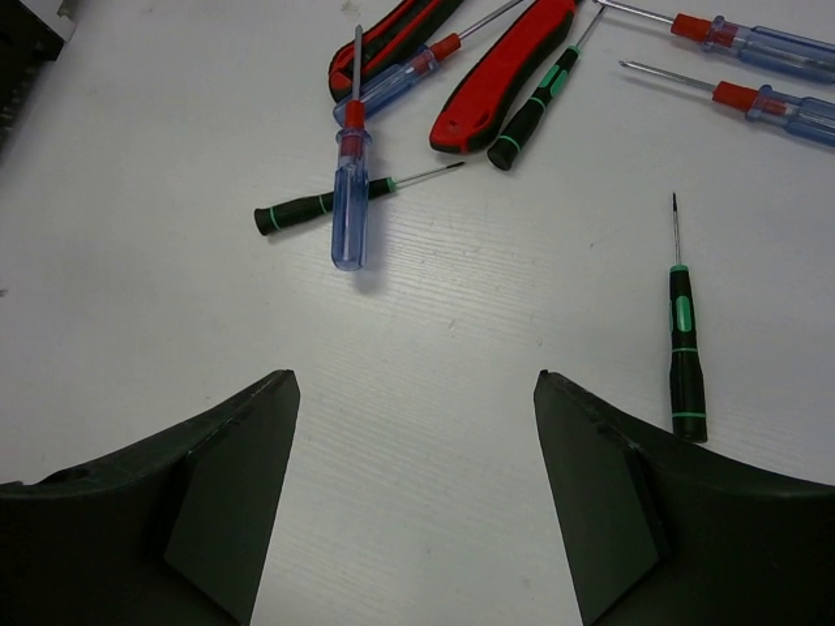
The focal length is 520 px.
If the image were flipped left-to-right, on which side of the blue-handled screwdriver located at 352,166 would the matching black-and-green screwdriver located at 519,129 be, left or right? left
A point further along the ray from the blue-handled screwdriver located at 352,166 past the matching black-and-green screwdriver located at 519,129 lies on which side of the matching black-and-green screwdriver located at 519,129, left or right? right
